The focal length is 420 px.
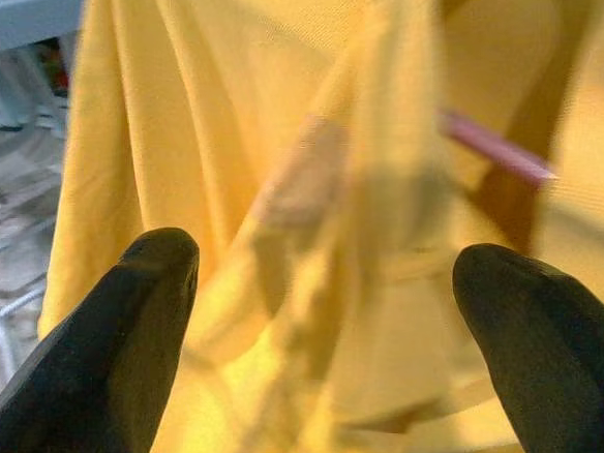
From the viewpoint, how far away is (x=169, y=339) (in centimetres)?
8.3

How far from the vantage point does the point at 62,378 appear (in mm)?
57

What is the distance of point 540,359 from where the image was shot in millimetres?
73

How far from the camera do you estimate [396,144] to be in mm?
115

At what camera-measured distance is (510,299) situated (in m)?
0.081

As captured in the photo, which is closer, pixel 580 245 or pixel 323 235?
pixel 580 245

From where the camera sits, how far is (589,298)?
72 millimetres

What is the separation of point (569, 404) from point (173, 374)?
74 millimetres

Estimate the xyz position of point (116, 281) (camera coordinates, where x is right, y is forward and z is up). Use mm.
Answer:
(-32, 73, -10)

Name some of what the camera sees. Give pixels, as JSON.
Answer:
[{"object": "pink hanger bar", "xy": [496, 149]}]

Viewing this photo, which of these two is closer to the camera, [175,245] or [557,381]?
[557,381]

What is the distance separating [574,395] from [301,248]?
0.114 meters

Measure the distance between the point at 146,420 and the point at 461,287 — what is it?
0.075 metres

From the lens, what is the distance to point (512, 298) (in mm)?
81

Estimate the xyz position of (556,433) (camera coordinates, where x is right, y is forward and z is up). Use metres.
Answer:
(0.042, 0.069, -0.034)

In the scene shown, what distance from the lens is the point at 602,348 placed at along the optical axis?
62mm

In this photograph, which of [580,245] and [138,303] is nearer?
[138,303]
